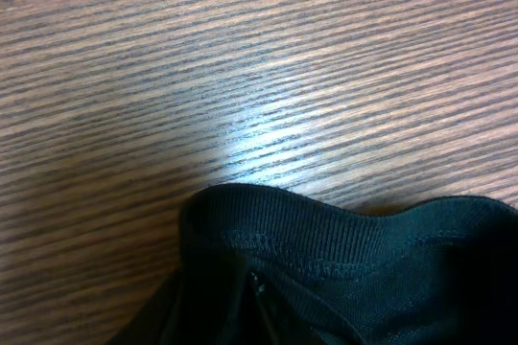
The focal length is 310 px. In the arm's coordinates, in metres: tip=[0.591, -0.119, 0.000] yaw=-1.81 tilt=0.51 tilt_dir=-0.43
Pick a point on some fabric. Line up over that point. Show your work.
Fabric: pixel (306, 272)
Going straight down, the gripper lands at: (218, 283)
Offset right in the image ≈ 0.027 m
Offset up in the image ≈ 0.004 m
Image right, in the arm's axes = (cos(yaw), sin(yaw)) = (cos(-1.81), sin(-1.81)) = (-0.237, -0.972)
Image up, in the arm's axes = (-sin(yaw), cos(yaw)) = (0.972, -0.237)
Move = offset right · image right + offset up · image up = 0.027 · (-0.237, -0.972) + 0.004 · (0.972, -0.237) = (-0.003, -0.027) m
New position = tip + move = (0.591, -0.119) + (-0.003, -0.027) = (0.588, -0.146) m
Length of the move = √((-0.003)² + (-0.027)²) = 0.027 m
Already lined up (within 0.02 m)? 0.027 ≥ 0.02, so no
